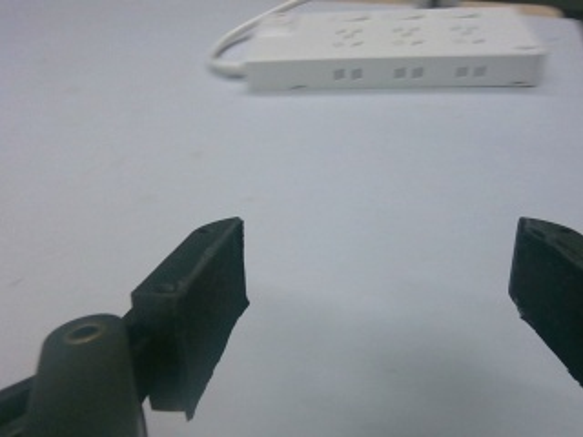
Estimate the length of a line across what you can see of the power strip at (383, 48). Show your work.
True span ≈ 21.1 cm
Endpoints: (248, 51), (541, 45)
Span in pixels = √((541 − 248)² + (51 − 45)²) = 293 px
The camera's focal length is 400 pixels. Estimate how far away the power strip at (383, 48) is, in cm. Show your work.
Distance = focal length × true span ÷ span in pixels = 400 × 21.1 ÷ 293 = 28.8 cm
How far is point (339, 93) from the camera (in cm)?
29.1
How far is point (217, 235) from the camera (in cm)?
8.6
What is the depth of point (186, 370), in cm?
6.7
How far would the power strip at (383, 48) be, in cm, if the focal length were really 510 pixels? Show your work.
Distance = focal length × true span ÷ span in pixels = 510 × 21.1 ÷ 293 = 36.7 cm
